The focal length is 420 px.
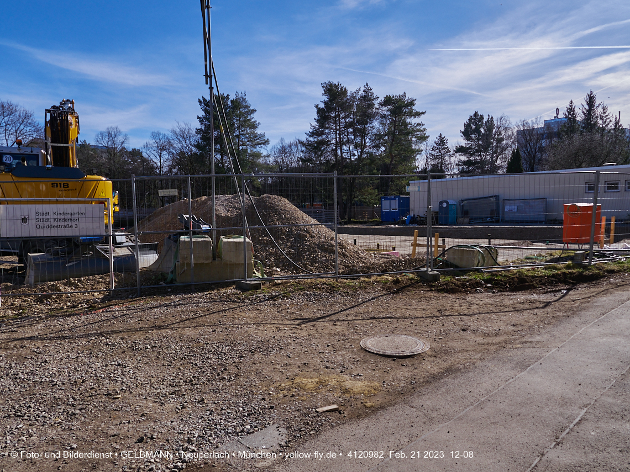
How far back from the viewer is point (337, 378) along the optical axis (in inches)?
171

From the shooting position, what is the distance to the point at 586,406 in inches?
142

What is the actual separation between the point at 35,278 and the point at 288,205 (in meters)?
7.72

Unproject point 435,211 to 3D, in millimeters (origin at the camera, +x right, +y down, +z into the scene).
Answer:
(9491, -1964, 33062)

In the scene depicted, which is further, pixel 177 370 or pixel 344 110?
pixel 344 110

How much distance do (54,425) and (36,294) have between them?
5.24m

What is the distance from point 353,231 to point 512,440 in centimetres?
2719

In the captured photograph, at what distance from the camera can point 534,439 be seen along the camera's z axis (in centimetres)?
314

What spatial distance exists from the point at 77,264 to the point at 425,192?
28.0 m

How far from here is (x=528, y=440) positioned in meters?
3.13

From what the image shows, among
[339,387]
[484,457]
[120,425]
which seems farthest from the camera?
[339,387]

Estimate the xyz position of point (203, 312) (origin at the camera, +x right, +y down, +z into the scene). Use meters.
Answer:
(-1.88, 1.28, 7.04)

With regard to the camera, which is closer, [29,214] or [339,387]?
[339,387]

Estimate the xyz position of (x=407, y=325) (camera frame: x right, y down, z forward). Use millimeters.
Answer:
(1367, 1322, 6184)

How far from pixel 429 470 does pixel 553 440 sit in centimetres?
104

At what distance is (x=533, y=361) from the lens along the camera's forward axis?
15.1 ft

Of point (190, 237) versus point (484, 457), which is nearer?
point (484, 457)

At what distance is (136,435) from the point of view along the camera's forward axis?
334 centimetres

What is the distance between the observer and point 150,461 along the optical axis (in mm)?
3002

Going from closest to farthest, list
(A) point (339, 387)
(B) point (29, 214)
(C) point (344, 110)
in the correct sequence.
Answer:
(A) point (339, 387) → (B) point (29, 214) → (C) point (344, 110)

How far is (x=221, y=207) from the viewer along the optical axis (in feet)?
53.0

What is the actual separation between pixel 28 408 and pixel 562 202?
1194 inches

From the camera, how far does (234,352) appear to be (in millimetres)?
5168
